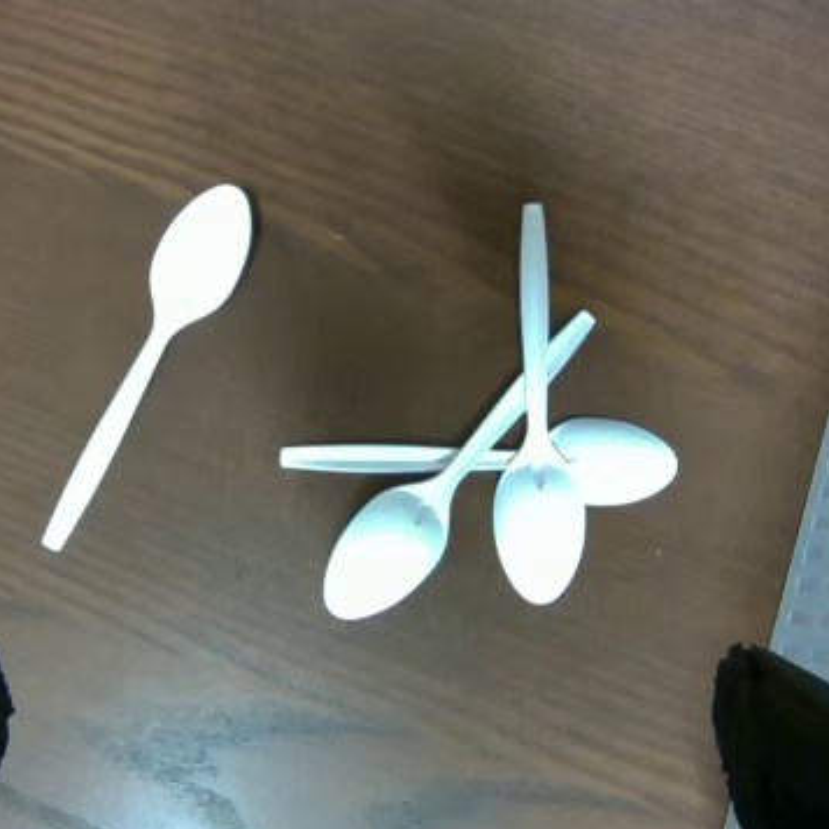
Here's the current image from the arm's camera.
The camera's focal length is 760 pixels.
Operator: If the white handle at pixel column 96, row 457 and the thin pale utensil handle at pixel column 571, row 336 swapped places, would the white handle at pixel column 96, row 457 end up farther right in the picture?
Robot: Yes.
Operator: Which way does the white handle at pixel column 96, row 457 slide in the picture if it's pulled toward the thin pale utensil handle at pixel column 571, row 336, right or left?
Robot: Right.
